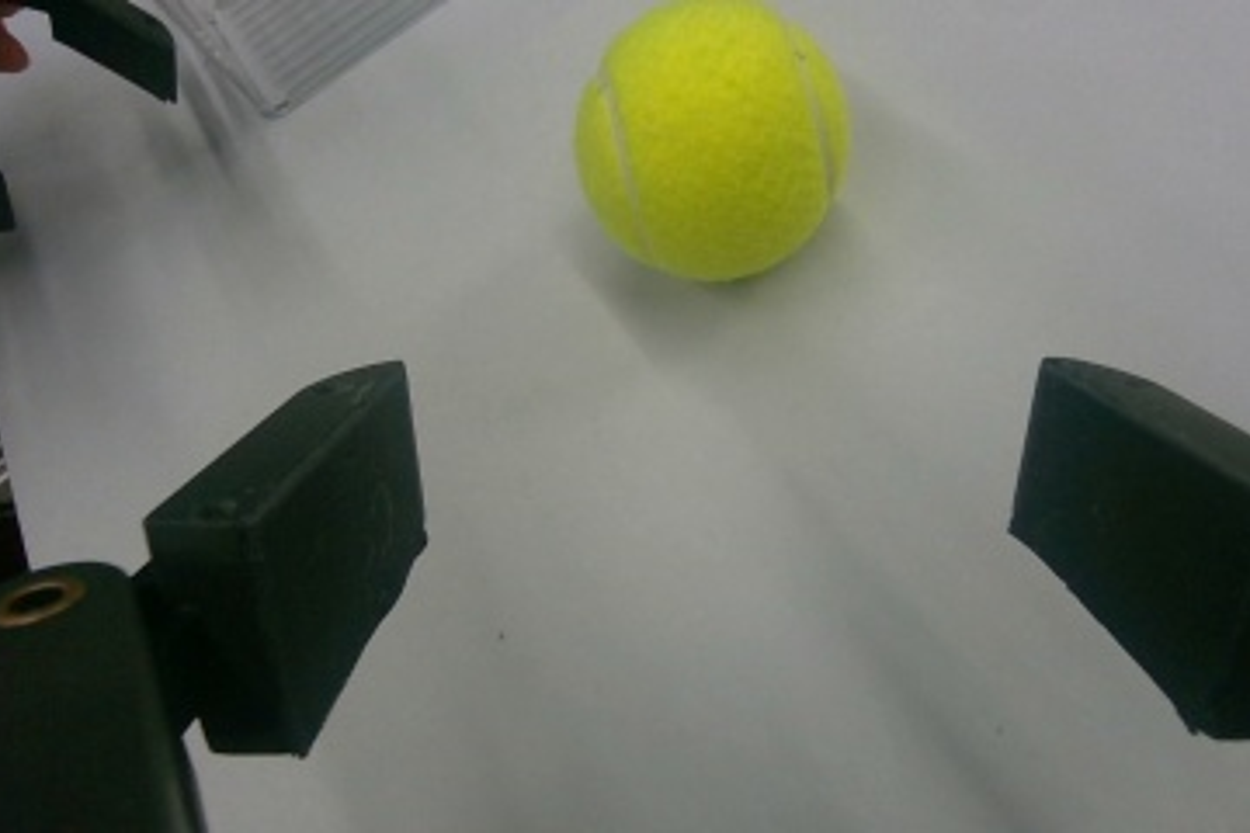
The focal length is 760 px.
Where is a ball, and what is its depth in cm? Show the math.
Location: (713, 140)
Edges: (574, 142), (845, 142)
Apparent span = 845 − 574 = 271 px
Actual span ≈ 6.2 cm
Depth = focal length × actual span / apparent span = 760 × 6.2 / 271 = 17.4 cm
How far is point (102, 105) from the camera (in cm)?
33.4
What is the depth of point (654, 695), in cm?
16.9
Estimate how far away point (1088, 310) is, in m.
0.18
